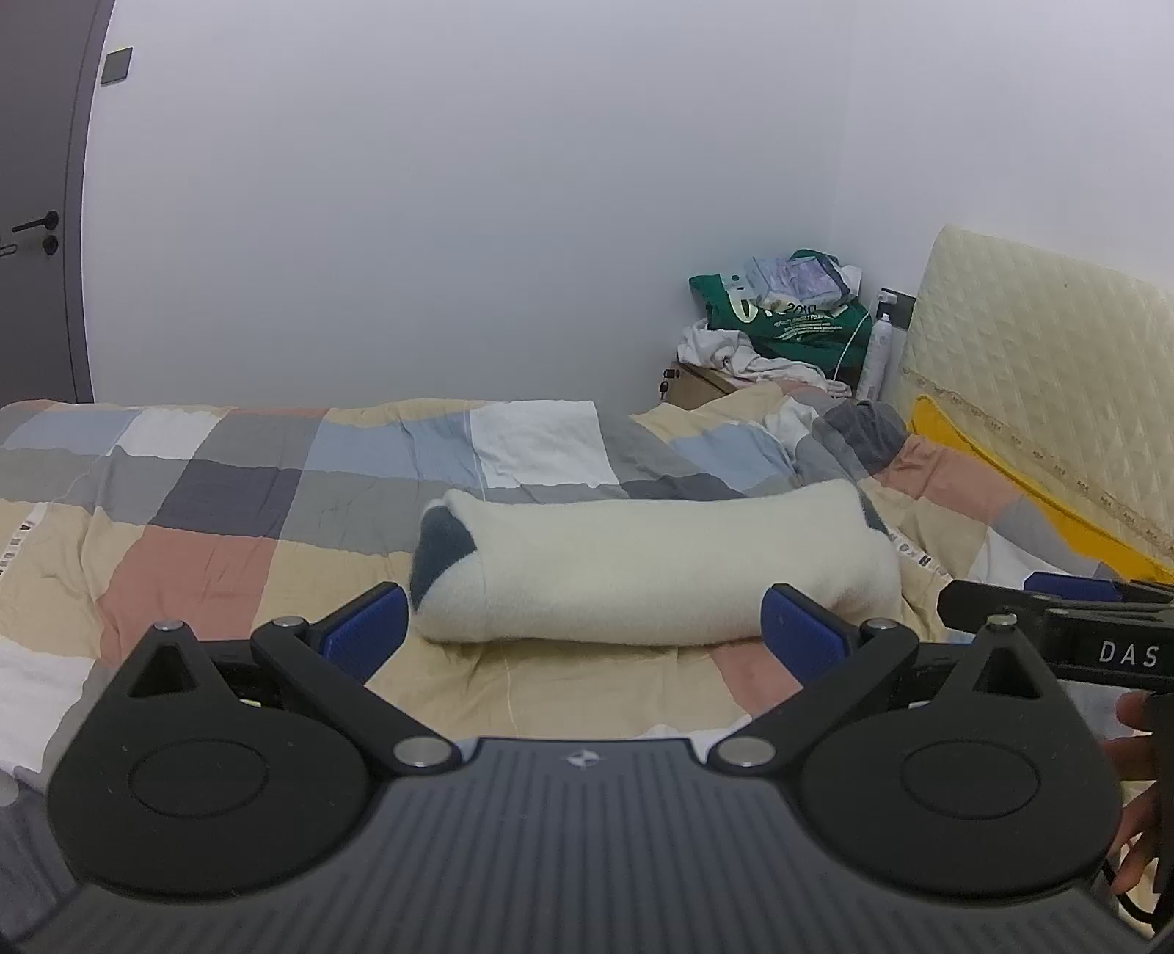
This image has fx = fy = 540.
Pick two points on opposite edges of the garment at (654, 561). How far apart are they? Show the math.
Real size: about 14.0 cm
Edge pixels: (653, 499), (657, 646)
Size in the image = sqrt((657 - 653)^2 + (646 - 499)^2) = 147 px
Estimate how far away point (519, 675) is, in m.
0.44
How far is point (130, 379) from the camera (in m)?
1.11
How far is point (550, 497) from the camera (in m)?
0.74
